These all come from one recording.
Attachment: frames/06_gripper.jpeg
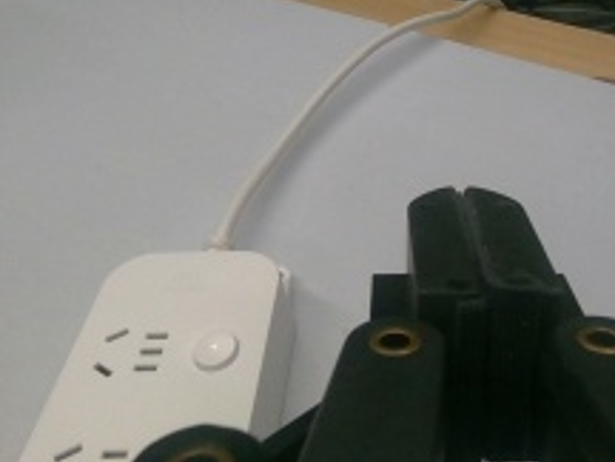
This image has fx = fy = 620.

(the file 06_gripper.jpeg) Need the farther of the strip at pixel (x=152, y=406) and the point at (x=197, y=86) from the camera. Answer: the point at (x=197, y=86)
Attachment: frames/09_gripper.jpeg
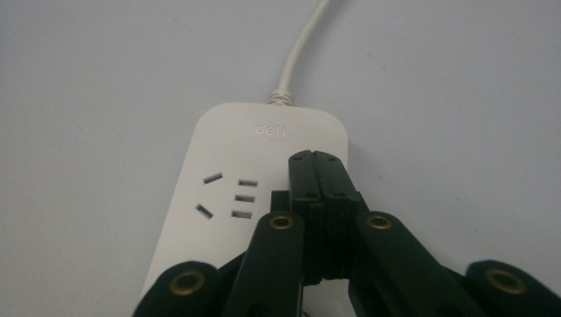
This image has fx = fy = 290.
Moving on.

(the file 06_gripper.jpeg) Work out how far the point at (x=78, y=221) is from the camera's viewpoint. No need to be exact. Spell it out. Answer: thirty-three centimetres
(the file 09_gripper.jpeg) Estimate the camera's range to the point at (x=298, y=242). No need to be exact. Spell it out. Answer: six centimetres
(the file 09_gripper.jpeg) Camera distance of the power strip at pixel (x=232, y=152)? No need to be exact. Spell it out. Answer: twelve centimetres
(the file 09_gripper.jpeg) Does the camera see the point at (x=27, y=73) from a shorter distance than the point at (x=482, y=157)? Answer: no
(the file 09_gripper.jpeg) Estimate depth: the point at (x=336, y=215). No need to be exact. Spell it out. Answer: eight centimetres
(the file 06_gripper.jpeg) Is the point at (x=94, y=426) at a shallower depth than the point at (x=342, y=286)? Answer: yes
